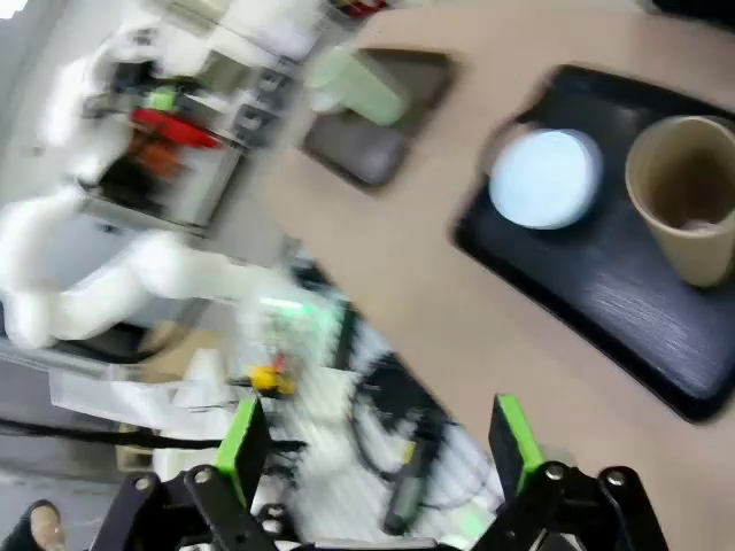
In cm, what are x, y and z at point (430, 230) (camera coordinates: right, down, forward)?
(8.0, -7.7, 57.9)

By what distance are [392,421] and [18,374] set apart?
3799 mm

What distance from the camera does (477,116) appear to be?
1.873 feet

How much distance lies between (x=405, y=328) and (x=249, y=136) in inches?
154.02

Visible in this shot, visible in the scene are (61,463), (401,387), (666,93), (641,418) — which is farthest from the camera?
(61,463)

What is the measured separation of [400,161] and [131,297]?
63.7cm

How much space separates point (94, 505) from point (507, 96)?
3.257m

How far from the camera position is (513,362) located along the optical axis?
43.2 cm

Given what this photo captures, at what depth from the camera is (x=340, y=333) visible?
33.86 inches

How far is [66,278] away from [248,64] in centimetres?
297.5

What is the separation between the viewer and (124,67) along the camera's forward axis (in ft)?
1.679

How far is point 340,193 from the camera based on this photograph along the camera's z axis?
0.776 metres

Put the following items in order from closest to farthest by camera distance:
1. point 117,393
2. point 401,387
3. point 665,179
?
point 665,179, point 401,387, point 117,393

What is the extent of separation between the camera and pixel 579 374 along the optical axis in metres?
0.374

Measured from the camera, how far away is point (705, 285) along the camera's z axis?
28.7 cm

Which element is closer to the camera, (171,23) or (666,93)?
(666,93)

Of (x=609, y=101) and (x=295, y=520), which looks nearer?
(x=609, y=101)

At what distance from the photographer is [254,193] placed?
343.1 centimetres

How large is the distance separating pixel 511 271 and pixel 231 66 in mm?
4144

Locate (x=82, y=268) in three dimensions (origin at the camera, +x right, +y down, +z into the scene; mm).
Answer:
(-3102, -180, 3689)

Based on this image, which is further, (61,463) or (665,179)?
(61,463)

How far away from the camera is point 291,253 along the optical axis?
1055 mm

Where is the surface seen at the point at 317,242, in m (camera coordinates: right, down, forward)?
(-0.106, -0.080, 0.782)
